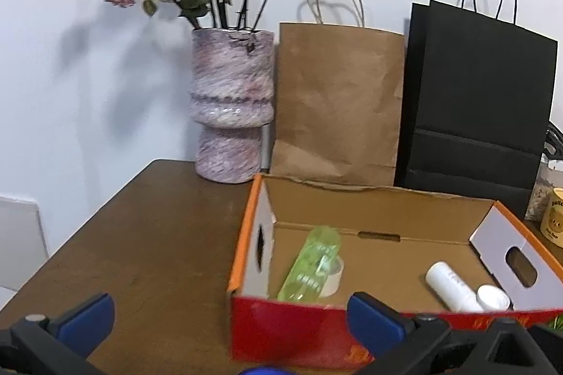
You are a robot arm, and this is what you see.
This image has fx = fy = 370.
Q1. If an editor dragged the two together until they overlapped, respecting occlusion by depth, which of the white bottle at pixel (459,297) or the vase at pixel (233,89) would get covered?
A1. the vase

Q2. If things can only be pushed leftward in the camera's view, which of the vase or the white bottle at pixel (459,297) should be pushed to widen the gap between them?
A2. the vase

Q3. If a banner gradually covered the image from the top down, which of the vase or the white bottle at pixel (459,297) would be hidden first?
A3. the vase

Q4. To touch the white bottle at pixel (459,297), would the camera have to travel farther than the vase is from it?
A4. no

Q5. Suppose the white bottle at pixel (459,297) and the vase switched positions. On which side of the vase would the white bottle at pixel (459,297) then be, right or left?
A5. left

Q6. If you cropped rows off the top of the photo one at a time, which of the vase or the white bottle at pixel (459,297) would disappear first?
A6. the vase

